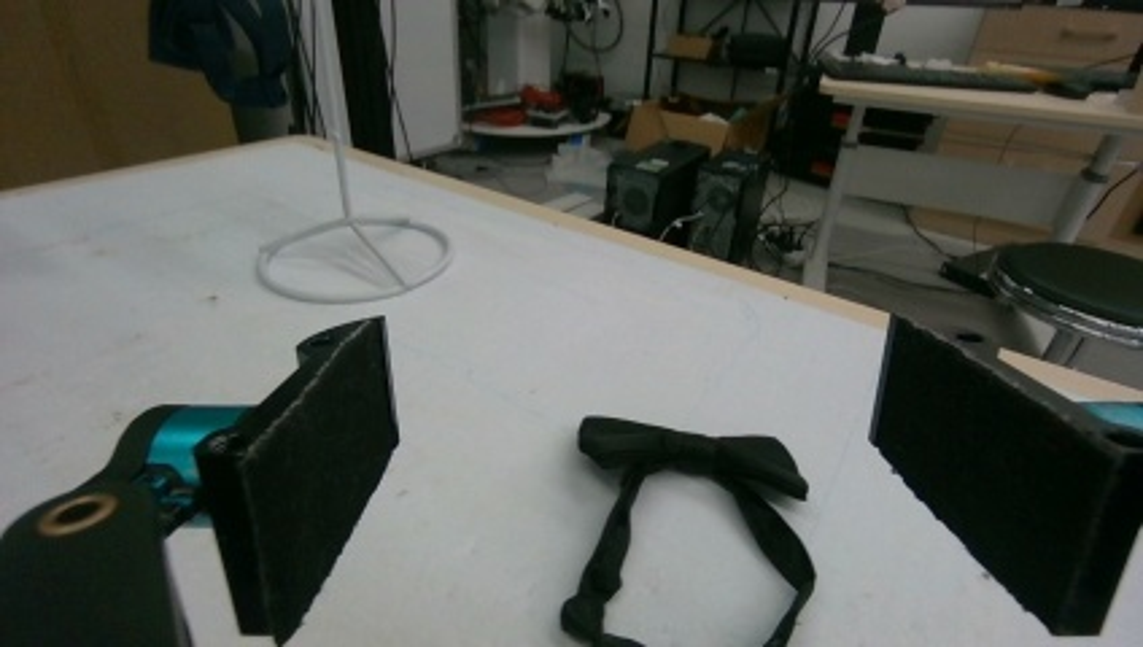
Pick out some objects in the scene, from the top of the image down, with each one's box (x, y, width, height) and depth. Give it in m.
cardboard box: [0, 0, 237, 189], 1.597 m
wooden drawer cabinet: [914, 5, 229, 251], 1.868 m
cardboard box: [666, 35, 51, 27], 2.882 m
black keyboard: [820, 59, 218, 33], 1.324 m
white desk: [803, 75, 340, 213], 1.507 m
cardboard box: [625, 97, 159, 57], 2.460 m
white desk: [464, 111, 148, 26], 2.842 m
white wire stand: [256, 127, 197, 178], 0.434 m
white desk: [0, 140, 1057, 507], 0.379 m
black computer speaker: [607, 140, 102, 97], 1.625 m
black computer speaker: [687, 151, 81, 113], 1.717 m
black round stool: [992, 243, 151, 121], 0.931 m
black bow tie: [561, 418, 256, 229], 0.249 m

